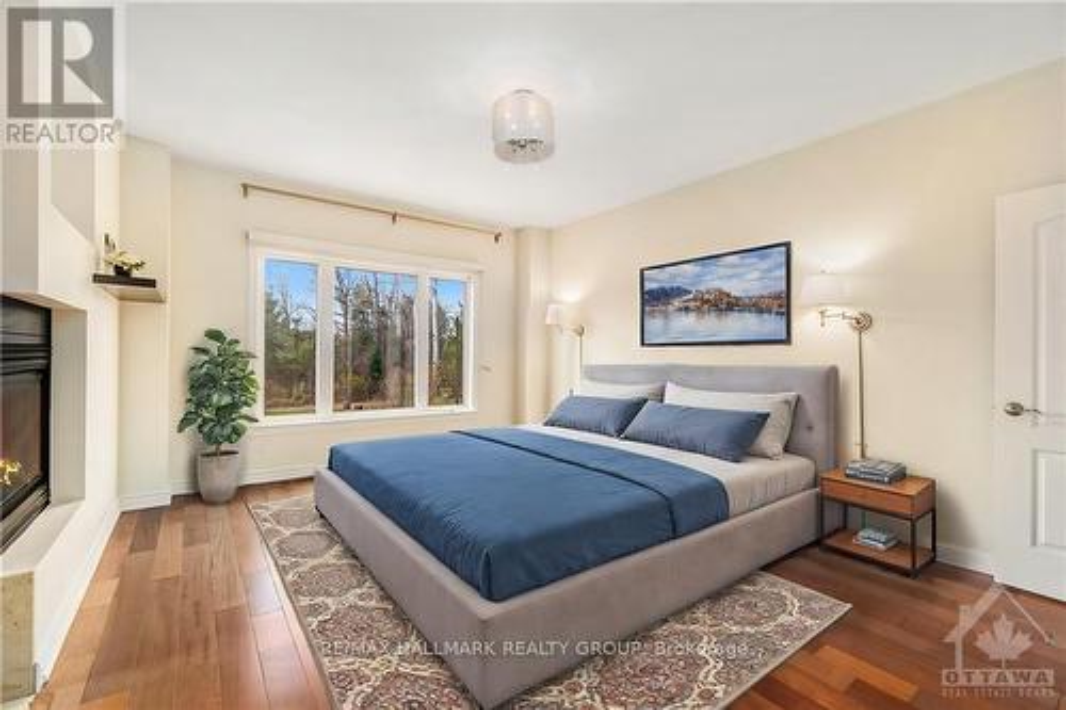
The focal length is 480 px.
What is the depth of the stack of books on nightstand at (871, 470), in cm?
272.2
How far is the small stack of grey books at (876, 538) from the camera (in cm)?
272.5
